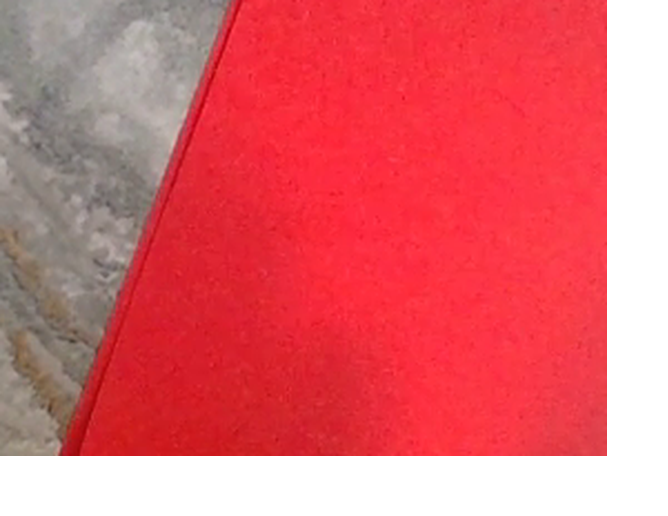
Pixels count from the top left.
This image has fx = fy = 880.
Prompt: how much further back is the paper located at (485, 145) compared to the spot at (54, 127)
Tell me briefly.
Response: Looks like 3 cm.

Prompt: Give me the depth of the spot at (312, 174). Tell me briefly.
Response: Approximately 8 cm.

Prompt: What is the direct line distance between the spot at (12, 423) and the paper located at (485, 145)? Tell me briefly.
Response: 6 cm

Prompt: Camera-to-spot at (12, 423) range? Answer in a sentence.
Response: The camera is 7 cm from the spot at (12, 423).

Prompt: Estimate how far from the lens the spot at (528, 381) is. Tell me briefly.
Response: Around 11 cm.

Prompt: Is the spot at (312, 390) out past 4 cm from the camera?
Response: yes

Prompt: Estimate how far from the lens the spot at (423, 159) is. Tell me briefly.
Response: 9 cm from the camera.

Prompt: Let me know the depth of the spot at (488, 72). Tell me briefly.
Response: Estimated at 9 cm.

